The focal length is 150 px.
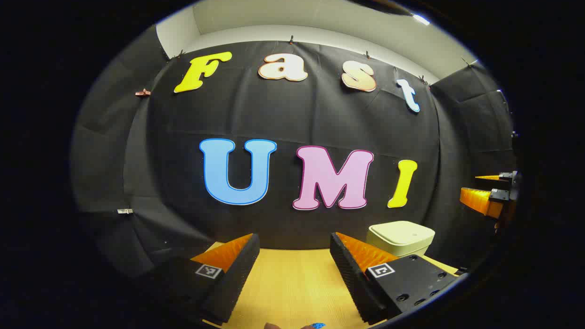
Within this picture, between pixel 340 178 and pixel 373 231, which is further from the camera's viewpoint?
pixel 340 178

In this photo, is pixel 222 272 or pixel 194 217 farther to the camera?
pixel 194 217

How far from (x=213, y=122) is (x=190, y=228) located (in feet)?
1.98

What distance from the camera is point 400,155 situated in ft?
2.01

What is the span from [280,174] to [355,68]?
30.37 inches

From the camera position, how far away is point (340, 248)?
10.9 cm

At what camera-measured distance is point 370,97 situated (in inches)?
24.17

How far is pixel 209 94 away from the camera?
566 millimetres

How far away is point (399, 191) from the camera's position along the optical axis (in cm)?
60.8

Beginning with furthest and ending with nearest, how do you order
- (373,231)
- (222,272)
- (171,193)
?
1. (171,193)
2. (373,231)
3. (222,272)

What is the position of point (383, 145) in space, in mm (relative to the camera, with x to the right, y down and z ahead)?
(427, -101, 608)

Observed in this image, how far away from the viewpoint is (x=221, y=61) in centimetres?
58.3

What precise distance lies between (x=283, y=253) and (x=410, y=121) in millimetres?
1077

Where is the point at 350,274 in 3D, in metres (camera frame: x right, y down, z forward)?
(0.041, 0.085, 0.072)

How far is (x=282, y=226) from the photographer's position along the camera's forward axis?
2.084 ft

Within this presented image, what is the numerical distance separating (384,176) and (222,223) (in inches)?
31.24

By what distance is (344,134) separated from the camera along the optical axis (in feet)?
1.99

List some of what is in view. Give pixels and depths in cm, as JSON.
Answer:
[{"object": "yellow wood-grain tabletop", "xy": [294, 282], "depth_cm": 42.4}]
